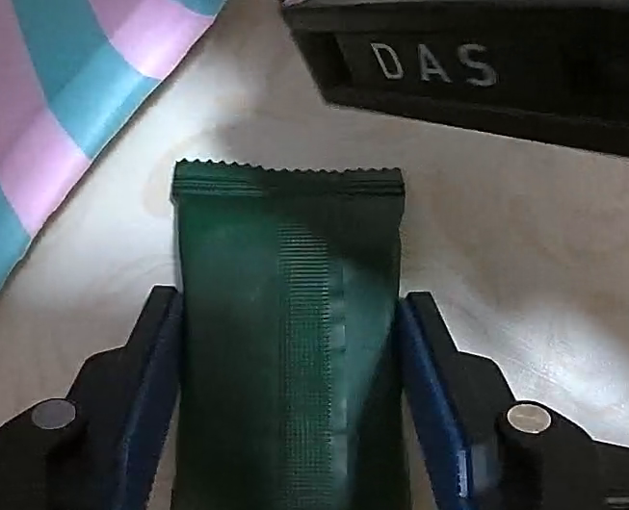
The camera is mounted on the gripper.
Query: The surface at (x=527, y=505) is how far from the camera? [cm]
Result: 7.0 cm
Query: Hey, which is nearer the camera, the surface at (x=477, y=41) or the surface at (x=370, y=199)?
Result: the surface at (x=477, y=41)
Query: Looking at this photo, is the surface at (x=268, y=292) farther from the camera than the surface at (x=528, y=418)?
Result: yes
